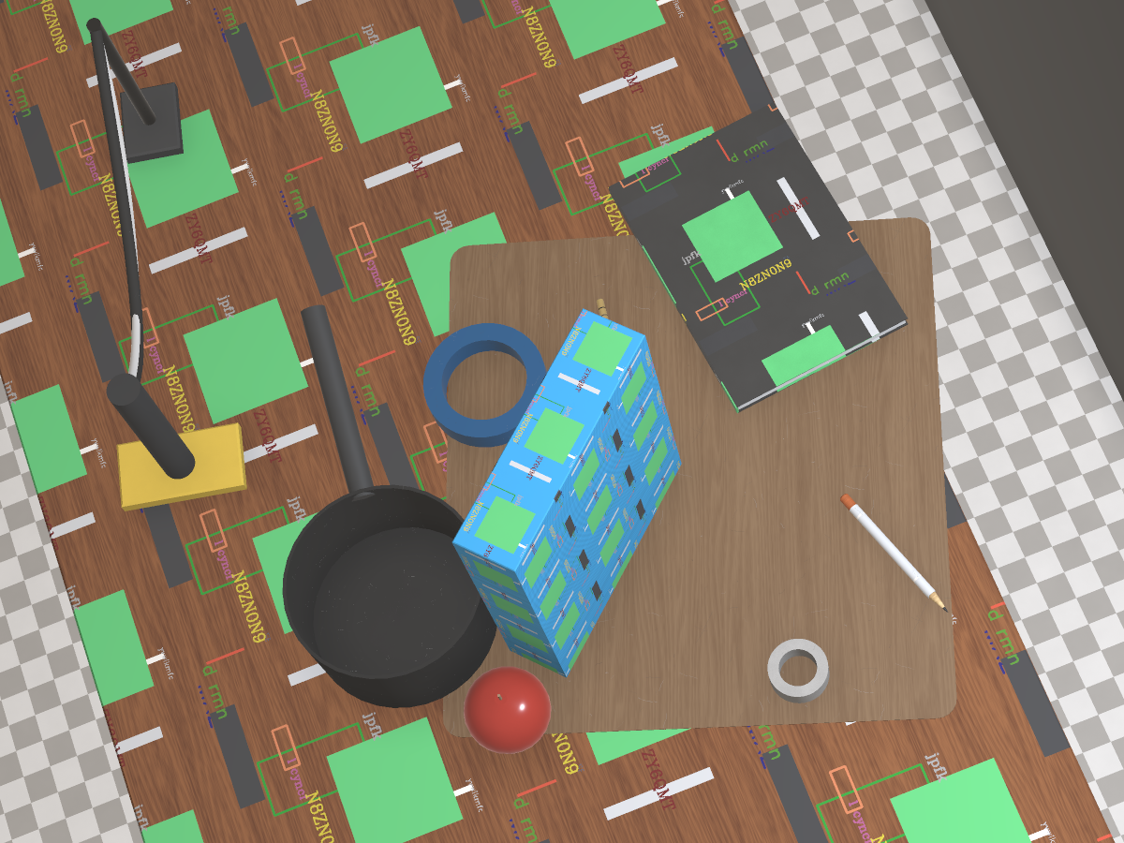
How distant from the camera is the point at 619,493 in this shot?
88.78 inches

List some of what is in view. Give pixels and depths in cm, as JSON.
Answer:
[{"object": "box", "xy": [571, 494], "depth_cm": 213.4}]

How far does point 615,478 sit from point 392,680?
0.251 meters

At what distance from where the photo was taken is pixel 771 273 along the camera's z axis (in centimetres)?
243.7

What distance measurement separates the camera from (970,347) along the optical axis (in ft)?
10.081

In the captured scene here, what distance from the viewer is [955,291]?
3.100m

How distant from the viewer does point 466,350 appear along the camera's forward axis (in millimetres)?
2451

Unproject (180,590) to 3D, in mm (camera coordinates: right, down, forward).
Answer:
(-334, 148, 2419)

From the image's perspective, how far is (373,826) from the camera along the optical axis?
2.315m

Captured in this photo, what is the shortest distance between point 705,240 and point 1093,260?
24.15 inches

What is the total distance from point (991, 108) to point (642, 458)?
100.8cm

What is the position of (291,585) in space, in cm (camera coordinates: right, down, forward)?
(-22.7, 13.8, 232.1)

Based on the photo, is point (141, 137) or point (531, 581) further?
point (141, 137)

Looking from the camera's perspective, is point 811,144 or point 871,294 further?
point 811,144

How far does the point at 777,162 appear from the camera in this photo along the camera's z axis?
97.52 inches

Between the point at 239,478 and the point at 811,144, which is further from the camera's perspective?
the point at 811,144

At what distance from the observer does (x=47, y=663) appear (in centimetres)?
308.8

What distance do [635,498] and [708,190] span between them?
1.077 ft
